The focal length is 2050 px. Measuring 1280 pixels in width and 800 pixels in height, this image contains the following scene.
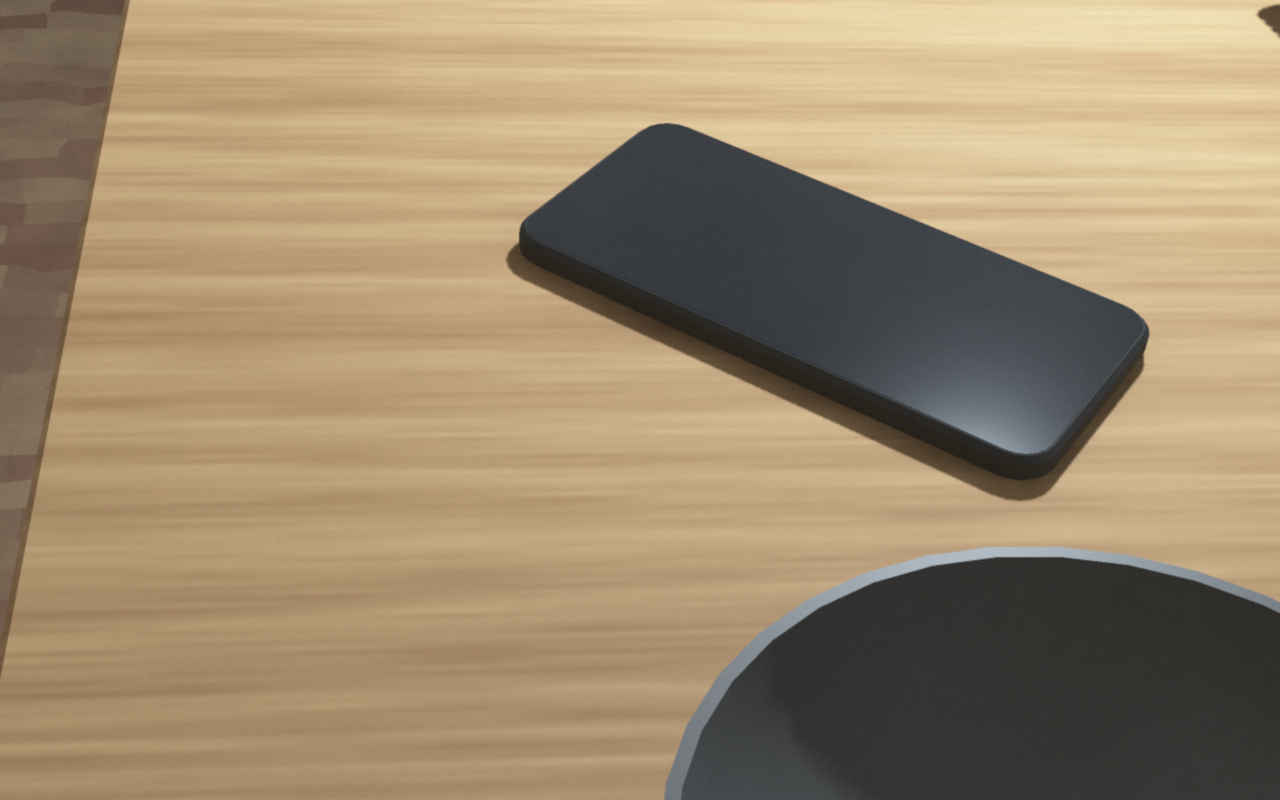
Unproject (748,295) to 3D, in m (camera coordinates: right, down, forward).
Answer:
(0.028, -0.027, 0.537)

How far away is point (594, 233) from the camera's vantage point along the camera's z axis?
1.818 feet

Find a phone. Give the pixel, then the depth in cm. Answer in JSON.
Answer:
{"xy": [842, 297], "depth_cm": 53.9}

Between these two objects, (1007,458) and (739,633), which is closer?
(739,633)

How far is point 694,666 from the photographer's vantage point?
44.6cm

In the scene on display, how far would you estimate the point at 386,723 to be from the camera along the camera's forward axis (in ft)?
1.404

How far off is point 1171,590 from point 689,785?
4.52 inches

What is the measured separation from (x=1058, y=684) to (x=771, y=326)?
14.1 centimetres

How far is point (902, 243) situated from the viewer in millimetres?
560

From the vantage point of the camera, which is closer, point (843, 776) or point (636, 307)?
point (843, 776)

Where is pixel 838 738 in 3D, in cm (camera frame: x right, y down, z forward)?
(3.9, 6.7, 40.6)

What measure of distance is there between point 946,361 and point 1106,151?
0.133 m

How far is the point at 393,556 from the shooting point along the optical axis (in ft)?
1.529

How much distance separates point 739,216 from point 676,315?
0.047 meters

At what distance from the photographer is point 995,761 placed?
418 millimetres

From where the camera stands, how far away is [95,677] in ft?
1.419

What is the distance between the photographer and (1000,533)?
0.485 meters

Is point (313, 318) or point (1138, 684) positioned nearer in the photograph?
point (1138, 684)
